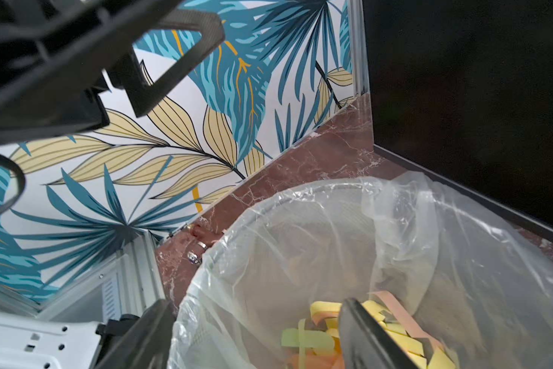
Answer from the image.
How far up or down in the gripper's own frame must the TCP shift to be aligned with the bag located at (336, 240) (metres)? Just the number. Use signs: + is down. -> 0.086
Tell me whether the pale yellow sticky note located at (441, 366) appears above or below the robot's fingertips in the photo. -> below
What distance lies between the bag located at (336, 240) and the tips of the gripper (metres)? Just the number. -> 0.178
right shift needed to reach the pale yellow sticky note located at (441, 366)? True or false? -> true
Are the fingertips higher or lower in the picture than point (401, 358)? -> higher
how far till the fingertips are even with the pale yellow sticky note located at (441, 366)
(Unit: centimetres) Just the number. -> 8.7
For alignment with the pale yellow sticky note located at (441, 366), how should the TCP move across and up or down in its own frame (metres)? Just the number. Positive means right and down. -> (0.193, 0.202)
